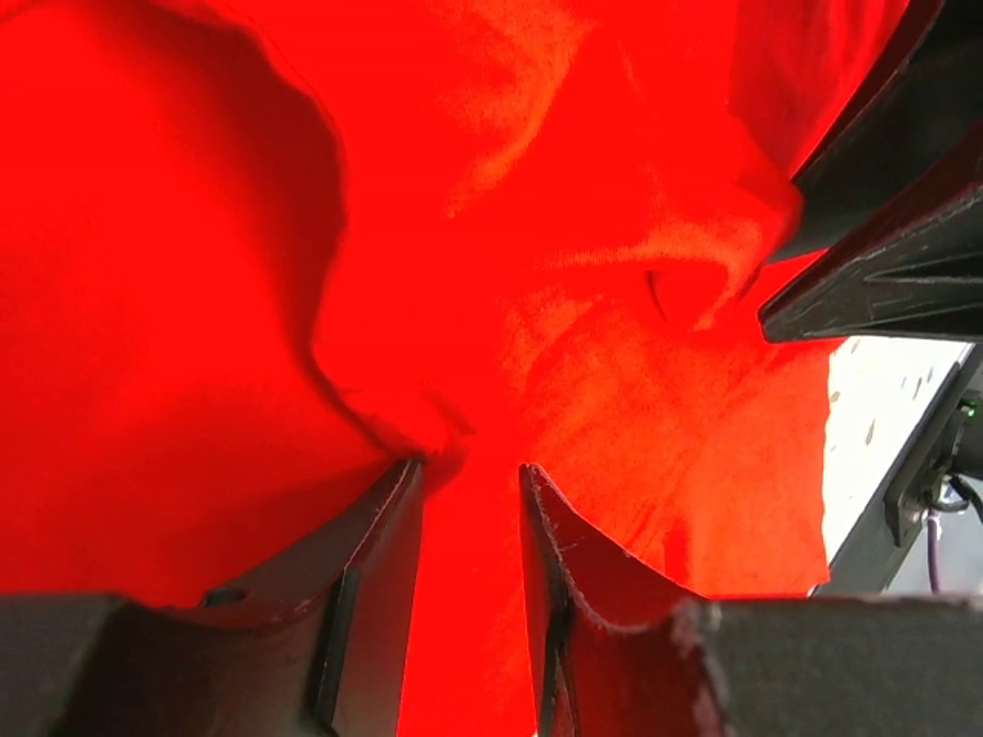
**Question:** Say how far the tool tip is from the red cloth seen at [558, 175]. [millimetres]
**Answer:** 78 millimetres

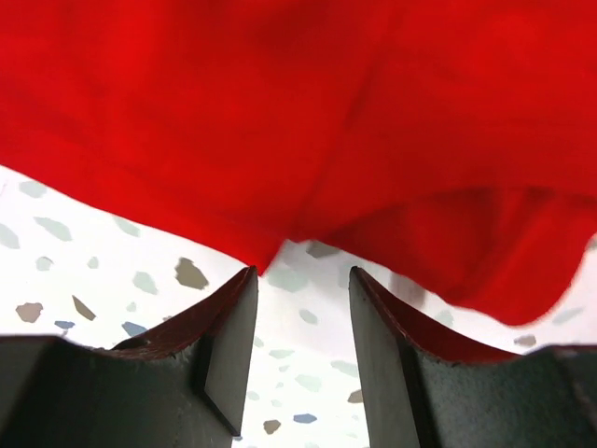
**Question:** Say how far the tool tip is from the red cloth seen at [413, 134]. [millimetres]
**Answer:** 68 millimetres

